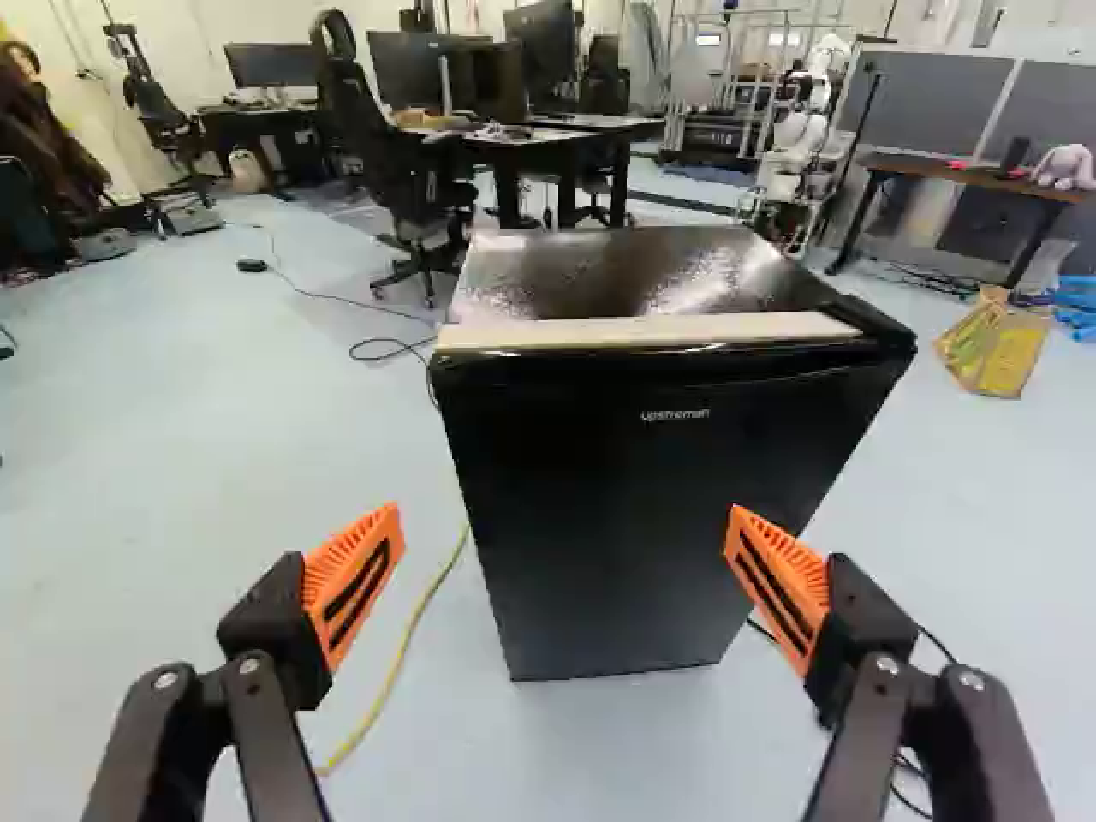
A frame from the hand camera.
The small black fridge is approximately 456 mm in width.
From the camera's viewpoint, the closer of the small black fridge and the yellow bag is the small black fridge.
At full length, the small black fridge measures close to 867 mm.
Relative to the camera, the pale strip sits at a depth of 414 mm.
